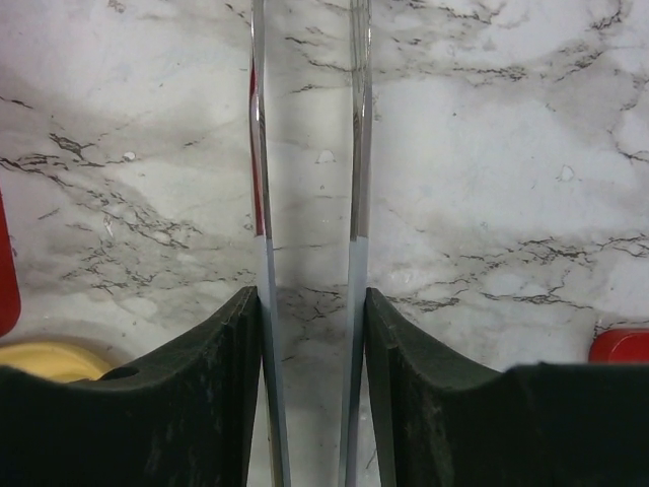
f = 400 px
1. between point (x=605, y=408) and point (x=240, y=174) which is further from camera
Point (x=240, y=174)
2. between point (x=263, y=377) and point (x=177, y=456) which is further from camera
Point (x=263, y=377)
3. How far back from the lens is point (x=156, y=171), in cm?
~16.1 centimeters
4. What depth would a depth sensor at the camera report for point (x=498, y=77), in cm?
~16.8 centimeters
